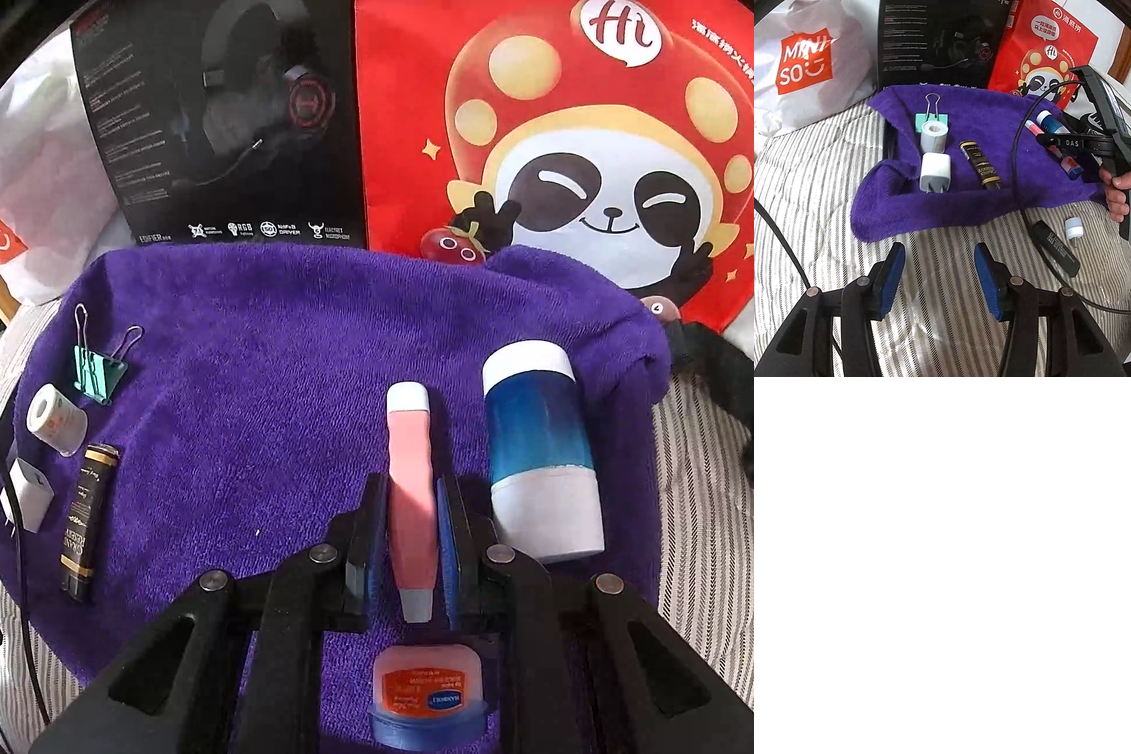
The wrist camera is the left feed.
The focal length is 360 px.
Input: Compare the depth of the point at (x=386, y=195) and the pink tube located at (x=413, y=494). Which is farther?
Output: It's the point at (x=386, y=195).
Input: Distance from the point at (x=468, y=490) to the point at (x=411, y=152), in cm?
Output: roughly 14 centimetres
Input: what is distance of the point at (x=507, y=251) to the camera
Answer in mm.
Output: Around 146 millimetres.
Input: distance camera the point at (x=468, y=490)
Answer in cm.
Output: About 12 centimetres.
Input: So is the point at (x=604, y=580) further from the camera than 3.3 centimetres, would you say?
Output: Yes
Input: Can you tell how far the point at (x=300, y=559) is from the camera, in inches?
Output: It's 3 inches away.
